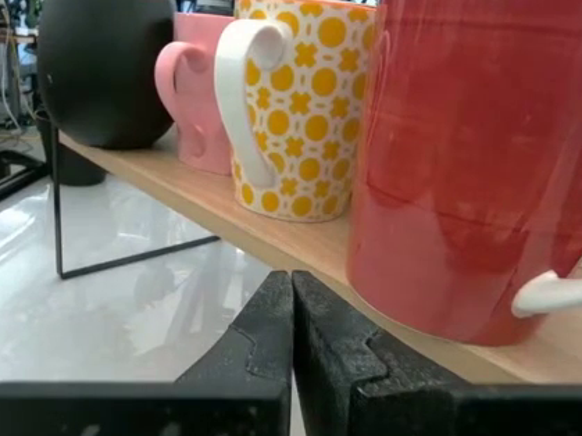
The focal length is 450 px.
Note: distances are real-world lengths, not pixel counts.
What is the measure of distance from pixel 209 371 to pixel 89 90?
27.5 centimetres

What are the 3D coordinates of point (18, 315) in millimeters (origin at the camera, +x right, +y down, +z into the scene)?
(-232, 84, 360)

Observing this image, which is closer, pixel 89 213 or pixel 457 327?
pixel 457 327

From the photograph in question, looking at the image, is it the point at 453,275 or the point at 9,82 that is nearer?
the point at 453,275

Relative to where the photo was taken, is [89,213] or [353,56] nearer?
[353,56]

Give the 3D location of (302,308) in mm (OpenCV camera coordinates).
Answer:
(2, 17, 86)

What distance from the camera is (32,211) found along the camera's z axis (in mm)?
552

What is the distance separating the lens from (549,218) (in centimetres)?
13.8

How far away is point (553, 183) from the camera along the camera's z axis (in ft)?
0.44

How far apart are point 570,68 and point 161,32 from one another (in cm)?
24.4

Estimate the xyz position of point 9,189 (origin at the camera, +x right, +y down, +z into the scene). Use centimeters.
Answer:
(-39.5, -4.0, 59.2)

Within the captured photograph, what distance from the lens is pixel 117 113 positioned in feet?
0.97

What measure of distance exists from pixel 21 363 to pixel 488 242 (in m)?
0.33

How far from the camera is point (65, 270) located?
1.441 feet

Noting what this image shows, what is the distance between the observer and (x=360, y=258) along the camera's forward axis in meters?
0.18

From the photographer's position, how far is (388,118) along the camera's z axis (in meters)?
0.15

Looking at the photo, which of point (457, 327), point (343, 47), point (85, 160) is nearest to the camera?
point (457, 327)

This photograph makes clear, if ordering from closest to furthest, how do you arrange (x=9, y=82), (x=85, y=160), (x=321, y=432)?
1. (x=321, y=432)
2. (x=85, y=160)
3. (x=9, y=82)

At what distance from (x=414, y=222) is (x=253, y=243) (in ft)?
0.29

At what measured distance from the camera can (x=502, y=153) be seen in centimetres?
13.2

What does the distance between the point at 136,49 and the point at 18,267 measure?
0.28 meters

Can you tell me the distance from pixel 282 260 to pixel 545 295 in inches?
4.01

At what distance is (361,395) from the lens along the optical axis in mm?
58
